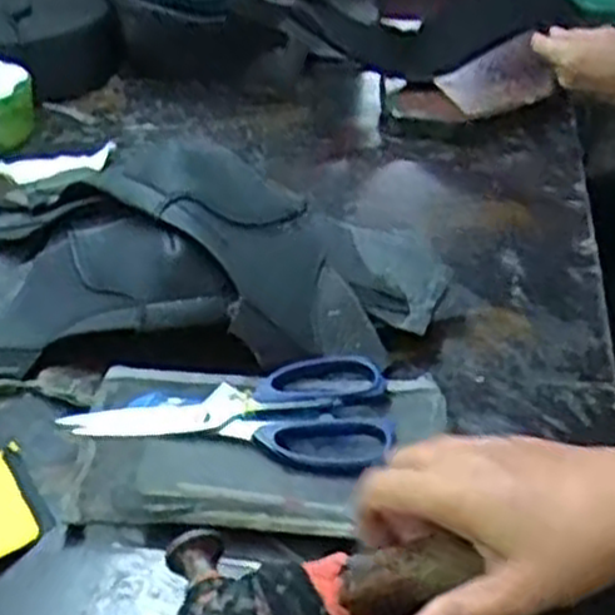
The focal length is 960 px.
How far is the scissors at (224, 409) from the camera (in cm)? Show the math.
Opposite edges: (57, 424), (389, 424)
True size parallel to the image plane ~ 19.7 cm
Size in the image = 389 - 57 = 332 px
Depth = focal length * true size / size in the image = 960 * 19.7 / 332 = 57.0 cm
